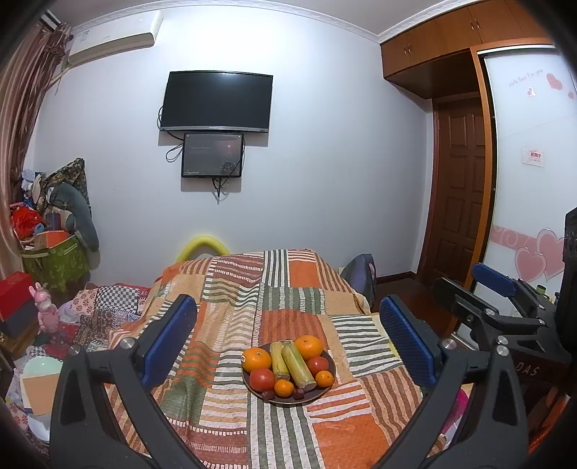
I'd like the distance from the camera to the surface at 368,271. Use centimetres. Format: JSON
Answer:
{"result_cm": 164.5}
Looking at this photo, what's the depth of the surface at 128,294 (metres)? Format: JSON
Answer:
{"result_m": 0.760}
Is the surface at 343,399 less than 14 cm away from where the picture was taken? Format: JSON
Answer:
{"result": false}
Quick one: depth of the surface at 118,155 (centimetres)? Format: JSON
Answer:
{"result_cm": 111.5}
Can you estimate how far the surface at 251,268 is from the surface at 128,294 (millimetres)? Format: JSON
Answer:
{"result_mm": 584}
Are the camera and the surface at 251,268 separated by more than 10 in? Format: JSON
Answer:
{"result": true}
